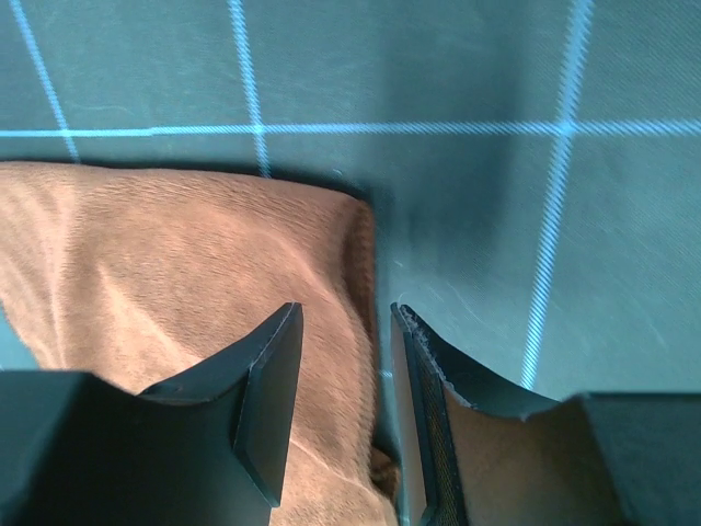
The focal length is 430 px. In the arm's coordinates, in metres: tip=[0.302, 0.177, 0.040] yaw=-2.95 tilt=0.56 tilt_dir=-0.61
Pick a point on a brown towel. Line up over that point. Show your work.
Brown towel: pixel (135, 273)
Where the gripper would land: (366, 286)
Error right in the picture ≈ -0.121 m
Error up in the picture ≈ -0.018 m (measured in the arm's xy plane; from this camera angle, the point appears above the landing spot)
Picture right, in the arm's axes = (cos(yaw), sin(yaw)) = (cos(-2.95), sin(-2.95)) = (-0.982, -0.190)
Picture up, in the arm's axes = (-sin(yaw), cos(yaw)) = (0.190, -0.982)
Move = error right × picture right + error up × picture up = -0.121 × (-0.982, -0.190) + (-0.018) × (0.190, -0.982) = (0.115, 0.041) m
New position = tip + move = (0.302, 0.177) + (0.115, 0.041) = (0.417, 0.218) m
Distance to move = √(0.115² + 0.041²) = 0.122 m
Lined up to begin with (within 0.02 m)? 0.122 ≥ 0.02, so no
